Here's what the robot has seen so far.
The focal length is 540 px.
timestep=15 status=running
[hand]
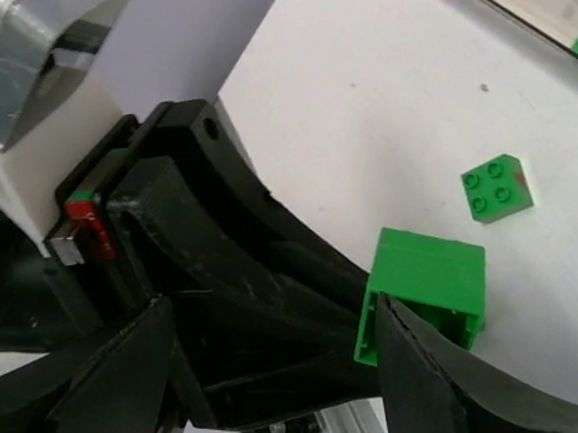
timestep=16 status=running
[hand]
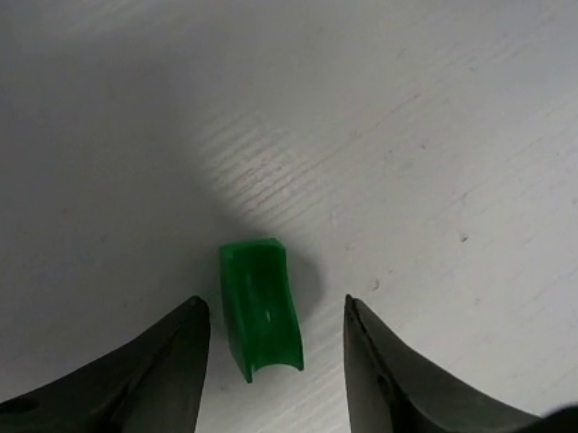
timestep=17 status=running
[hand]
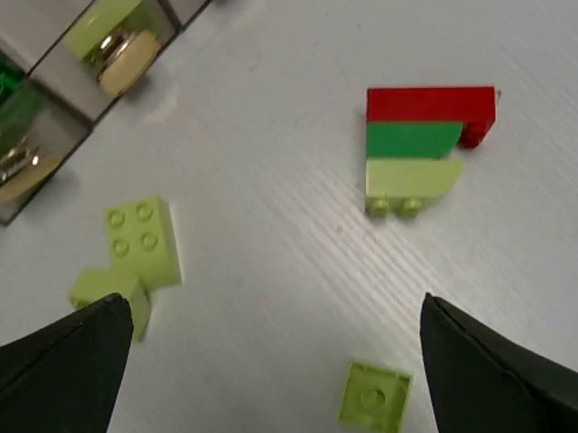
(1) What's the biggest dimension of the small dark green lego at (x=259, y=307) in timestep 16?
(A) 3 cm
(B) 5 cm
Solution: (A)
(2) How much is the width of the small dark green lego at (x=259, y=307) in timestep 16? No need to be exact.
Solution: 2 cm.
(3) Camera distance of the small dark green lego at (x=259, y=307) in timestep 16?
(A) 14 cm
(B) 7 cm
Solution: (A)
